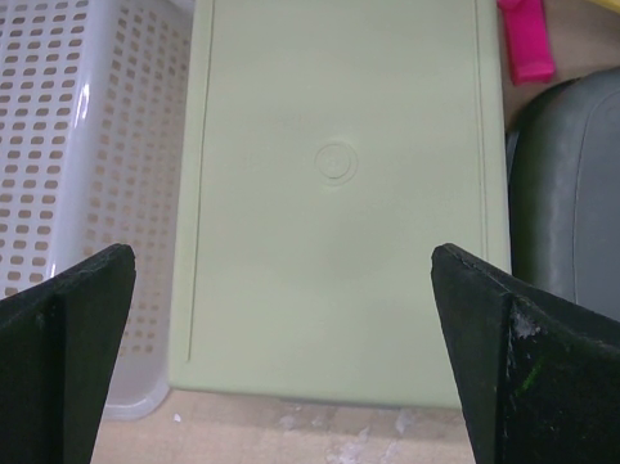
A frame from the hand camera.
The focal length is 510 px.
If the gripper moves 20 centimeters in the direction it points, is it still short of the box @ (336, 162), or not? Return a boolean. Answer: False
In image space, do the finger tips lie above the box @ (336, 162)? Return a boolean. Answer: False
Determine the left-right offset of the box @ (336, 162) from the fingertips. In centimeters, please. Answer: 3.0 centimeters to the right
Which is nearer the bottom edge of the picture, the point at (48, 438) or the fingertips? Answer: The point at (48, 438)
